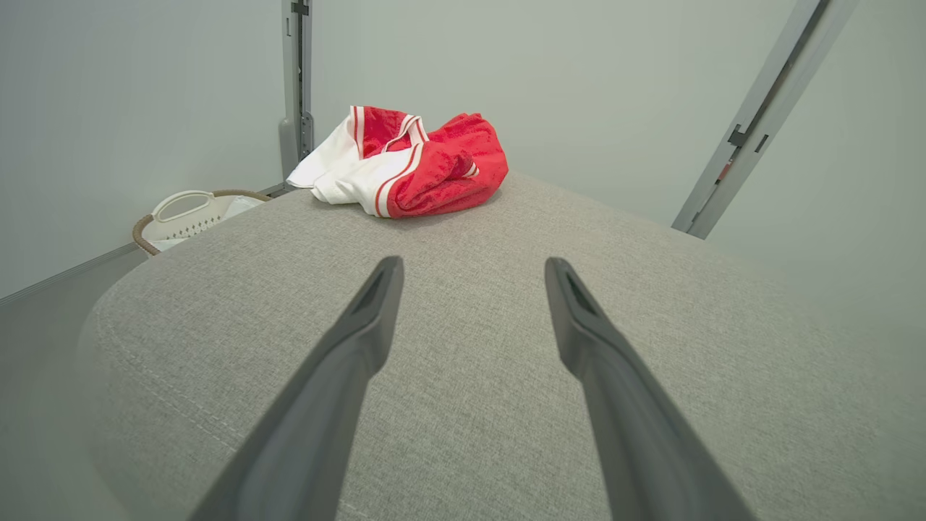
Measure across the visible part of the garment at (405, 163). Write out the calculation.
True size: about 24.8 cm
Opposite edges: (306, 157), (507, 170)
Size in pixels = sqrt((507 - 306)^2 + (170 - 157)^2) = 201 px
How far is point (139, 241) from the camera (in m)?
0.560
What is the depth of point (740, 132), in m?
0.649
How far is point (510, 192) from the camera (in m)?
0.454
